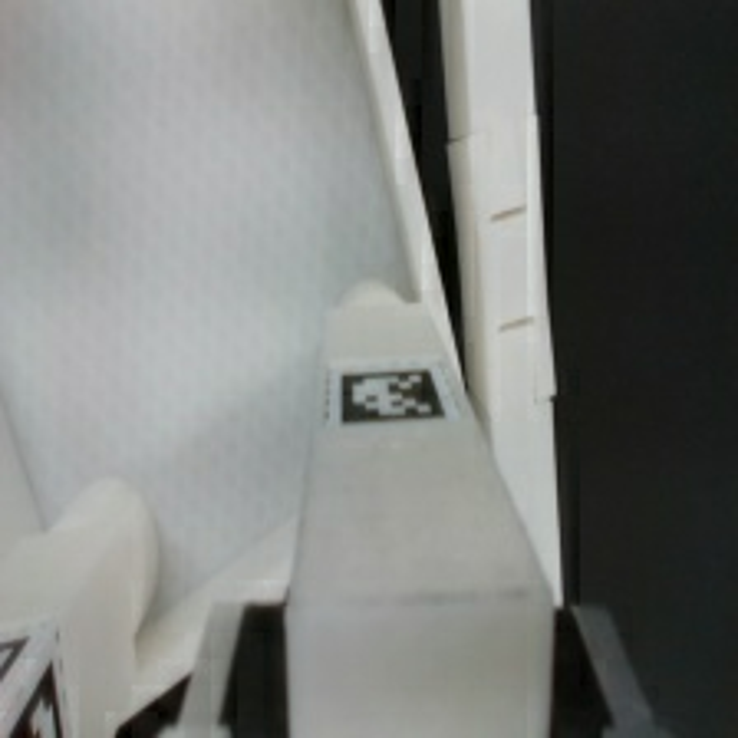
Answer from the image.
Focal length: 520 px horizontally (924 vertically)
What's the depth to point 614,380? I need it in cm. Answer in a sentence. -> I'd estimate 20.2 cm.
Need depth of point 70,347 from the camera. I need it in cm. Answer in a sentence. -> Its depth is about 18.1 cm.
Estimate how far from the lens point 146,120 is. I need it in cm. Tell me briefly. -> Roughly 17.6 cm from the viewpoint.
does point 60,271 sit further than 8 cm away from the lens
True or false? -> true
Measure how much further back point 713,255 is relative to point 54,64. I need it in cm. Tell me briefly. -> Estimated 2.8 cm.
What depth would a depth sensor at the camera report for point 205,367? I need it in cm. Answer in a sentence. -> Its depth is about 18.6 cm.
